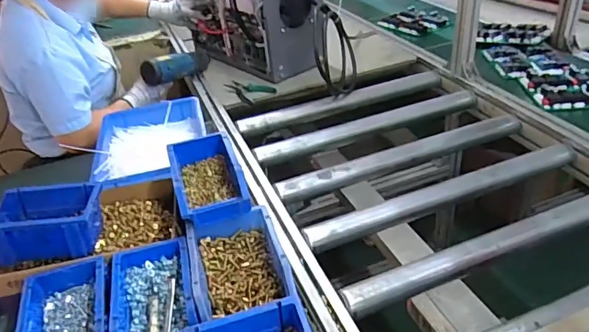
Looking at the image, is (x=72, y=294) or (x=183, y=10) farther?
(x=183, y=10)

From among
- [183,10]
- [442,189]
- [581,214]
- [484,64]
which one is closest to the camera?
[581,214]

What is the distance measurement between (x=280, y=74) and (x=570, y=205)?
0.786 meters

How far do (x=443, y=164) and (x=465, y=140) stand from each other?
39.4 centimetres

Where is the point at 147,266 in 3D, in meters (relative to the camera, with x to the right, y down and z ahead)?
(-0.205, 0.140, 0.649)

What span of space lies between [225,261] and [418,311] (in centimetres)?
45.8

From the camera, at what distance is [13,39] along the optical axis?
1.065 meters

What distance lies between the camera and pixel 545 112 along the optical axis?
1.049 meters

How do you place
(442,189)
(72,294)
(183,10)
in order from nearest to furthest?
(72,294)
(442,189)
(183,10)

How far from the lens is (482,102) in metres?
1.181

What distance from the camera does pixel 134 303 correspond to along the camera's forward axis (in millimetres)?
613

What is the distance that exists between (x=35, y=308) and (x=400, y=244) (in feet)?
2.436

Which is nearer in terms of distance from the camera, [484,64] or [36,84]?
[36,84]

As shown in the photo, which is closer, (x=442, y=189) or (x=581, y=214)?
(x=581, y=214)

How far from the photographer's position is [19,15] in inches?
42.26

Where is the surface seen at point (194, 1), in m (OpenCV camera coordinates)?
(-0.316, -0.520, 1.469)

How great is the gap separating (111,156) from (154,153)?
81 mm

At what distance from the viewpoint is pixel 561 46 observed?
131.5cm

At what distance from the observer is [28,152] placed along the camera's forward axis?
4.275ft

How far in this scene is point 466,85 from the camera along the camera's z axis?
121.7cm

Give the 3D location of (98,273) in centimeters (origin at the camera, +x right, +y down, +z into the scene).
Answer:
(-25.9, 14.2, 61.2)

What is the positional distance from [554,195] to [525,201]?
6.57 inches

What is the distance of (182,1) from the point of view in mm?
1445
